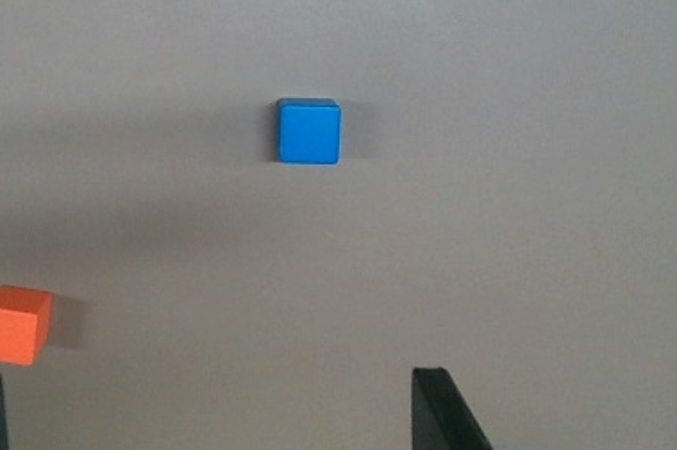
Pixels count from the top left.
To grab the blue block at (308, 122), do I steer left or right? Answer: right
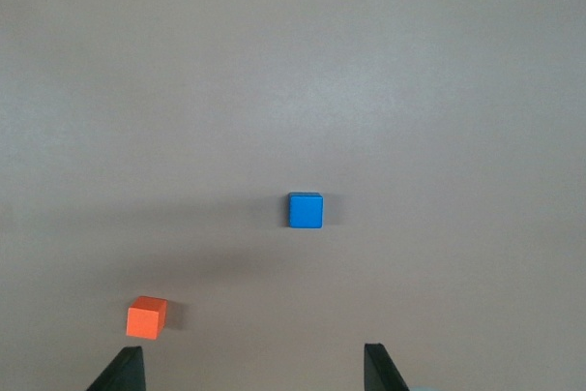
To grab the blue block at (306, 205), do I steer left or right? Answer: right
